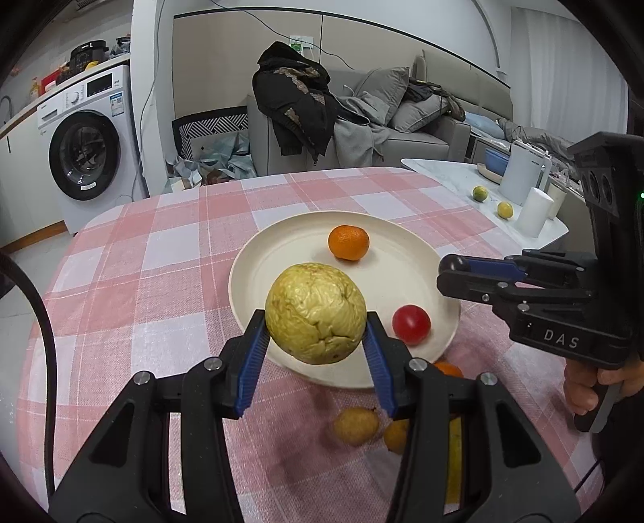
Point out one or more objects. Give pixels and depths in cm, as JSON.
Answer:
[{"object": "side table", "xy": [455, 177], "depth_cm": 77.1}, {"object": "wrinkled yellow-green fruit", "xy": [316, 311], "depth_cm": 8.9}, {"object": "pink checked cloth", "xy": [160, 262], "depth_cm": 23.3}, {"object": "red tomato", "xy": [411, 324], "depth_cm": 16.2}, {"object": "cream plate", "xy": [278, 262], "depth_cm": 23.5}]

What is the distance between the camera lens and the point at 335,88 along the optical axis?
1469 millimetres

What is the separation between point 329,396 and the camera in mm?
145

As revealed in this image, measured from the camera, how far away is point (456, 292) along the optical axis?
5.63 inches

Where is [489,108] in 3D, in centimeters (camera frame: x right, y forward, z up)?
(203.1, 197.6, 167.5)

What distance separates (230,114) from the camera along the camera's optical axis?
1422 millimetres

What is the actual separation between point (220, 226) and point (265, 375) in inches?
7.76

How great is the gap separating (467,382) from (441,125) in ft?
5.794

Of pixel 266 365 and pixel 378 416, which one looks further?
pixel 266 365

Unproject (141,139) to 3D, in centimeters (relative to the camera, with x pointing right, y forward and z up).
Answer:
(-84.6, 89.3, 54.5)

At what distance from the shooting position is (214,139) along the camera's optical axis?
1477mm

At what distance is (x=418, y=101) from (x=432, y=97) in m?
0.109

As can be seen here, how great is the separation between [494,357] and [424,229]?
7.67 inches

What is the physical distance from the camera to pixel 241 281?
19.7cm

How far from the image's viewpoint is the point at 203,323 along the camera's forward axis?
0.182 m

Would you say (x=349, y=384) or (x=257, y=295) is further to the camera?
(x=257, y=295)

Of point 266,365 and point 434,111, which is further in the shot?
point 434,111

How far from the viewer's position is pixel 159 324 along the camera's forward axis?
0.570 ft
